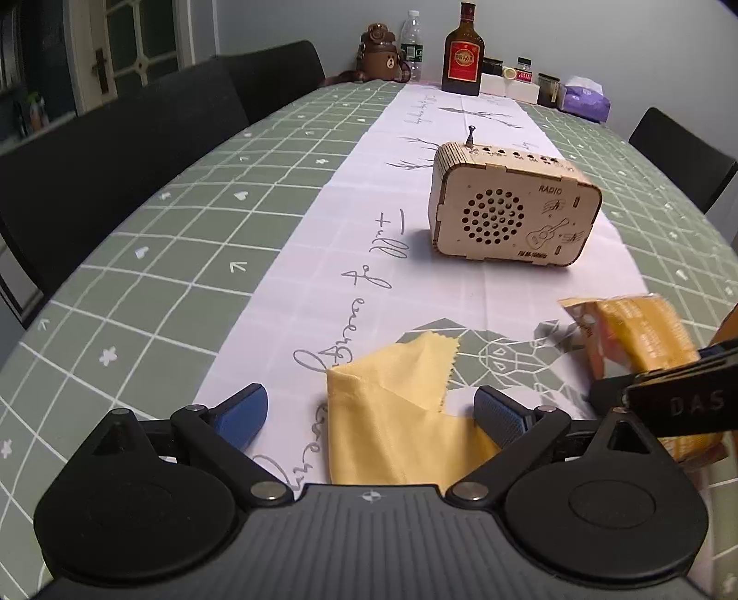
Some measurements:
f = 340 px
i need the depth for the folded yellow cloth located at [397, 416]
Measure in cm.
12.7 cm

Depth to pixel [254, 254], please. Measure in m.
0.231 m

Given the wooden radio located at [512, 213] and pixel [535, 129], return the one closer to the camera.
the wooden radio located at [512, 213]

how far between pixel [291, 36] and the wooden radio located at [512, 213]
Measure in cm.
99.5 cm

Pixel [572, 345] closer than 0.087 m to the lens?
no

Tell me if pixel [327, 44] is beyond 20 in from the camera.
yes

